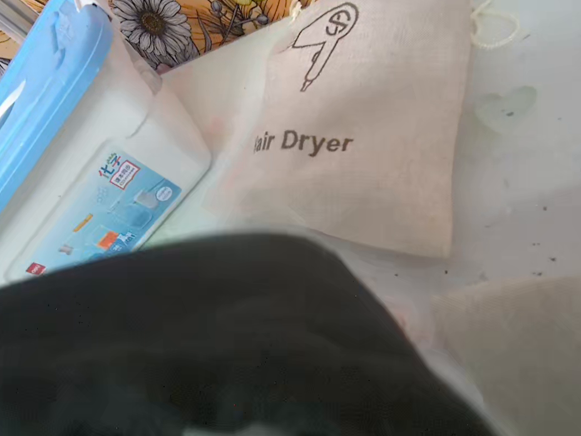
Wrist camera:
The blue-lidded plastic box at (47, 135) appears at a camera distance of 28 cm.
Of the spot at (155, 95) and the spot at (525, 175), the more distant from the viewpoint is the spot at (155, 95).
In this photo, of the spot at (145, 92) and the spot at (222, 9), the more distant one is the spot at (222, 9).
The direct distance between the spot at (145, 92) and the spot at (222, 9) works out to 22 cm.
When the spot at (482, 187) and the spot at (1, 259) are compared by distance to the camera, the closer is the spot at (482, 187).
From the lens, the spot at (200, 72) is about 51 cm away.
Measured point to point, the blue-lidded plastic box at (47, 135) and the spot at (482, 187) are 32 cm apart.
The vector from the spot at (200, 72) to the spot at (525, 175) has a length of 40 cm.
